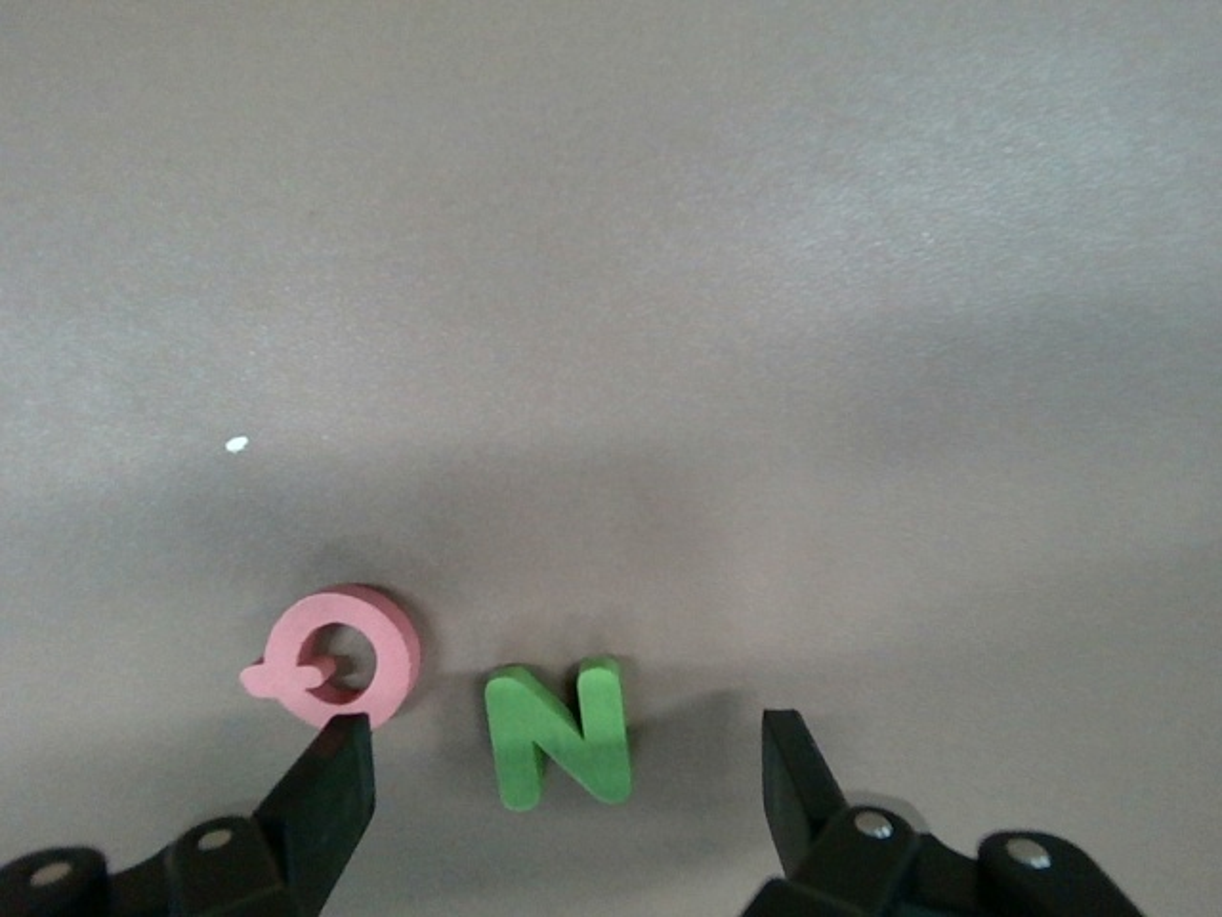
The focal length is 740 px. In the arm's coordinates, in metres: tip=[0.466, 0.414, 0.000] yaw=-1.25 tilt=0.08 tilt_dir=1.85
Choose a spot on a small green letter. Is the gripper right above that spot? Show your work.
Small green letter: at (531, 726)
Going straight down, the gripper lands at: (566, 730)
Gap right in the picture ≈ -0.007 m
Gap up in the picture ≈ 0.002 m
Picture right, in the arm's axes = (cos(yaw), sin(yaw)) = (cos(-1.25), sin(-1.25)) = (0.315, -0.949)
Picture up, in the arm's axes = (-sin(yaw), cos(yaw)) = (0.949, 0.315)
Move = gap right × picture right + gap up × picture up = -0.007 × (0.315, -0.949) + 0.002 × (0.949, 0.315) = (0.000, 0.007) m
Target = tip + move = (0.466, 0.414) + (0.000, 0.007) = (0.466, 0.421) m
Length of the move = √(0.000² + 0.007²) = 0.007 m
Lined up (within 0.02 m)? 0.007 < 0.02, so yes
